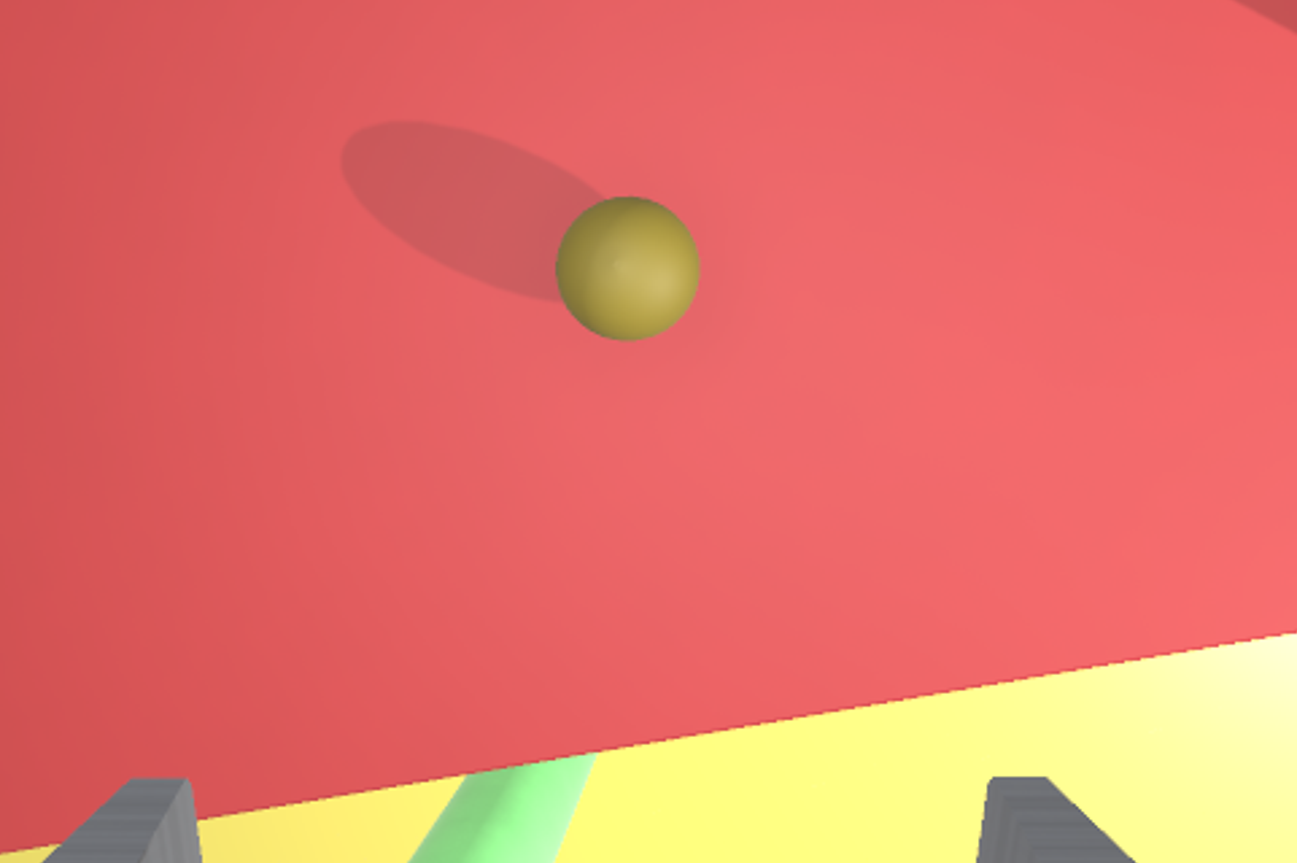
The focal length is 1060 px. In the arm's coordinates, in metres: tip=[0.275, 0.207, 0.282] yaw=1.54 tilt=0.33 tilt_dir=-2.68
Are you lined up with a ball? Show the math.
Ball: pixel (626, 268)
Going straight down, the gripper lands at: (722, 458)
Gap right in the picture ≈ -0.032 m
Gap up in the picture ≈ 0.076 m
Picture right, in the arm's axes = (cos(yaw), sin(yaw)) = (cos(1.54), sin(1.54)) = (0.031, 1.000)
Picture up, in the arm's axes = (-sin(yaw), cos(yaw)) = (-1.000, 0.031)
Move = gap right × picture right + gap up × picture up = -0.032 × (0.031, 1.000) + 0.076 × (-1.000, 0.031) = (-0.077, -0.030) m
Goal = tip + move = (0.275, 0.207) + (-0.077, -0.030) = (0.198, 0.177) m
Length of the move = √((-0.077)² + (-0.030)²) = 0.083 m
Lined up (within 0.02 m)? 0.083 ≥ 0.02, so no
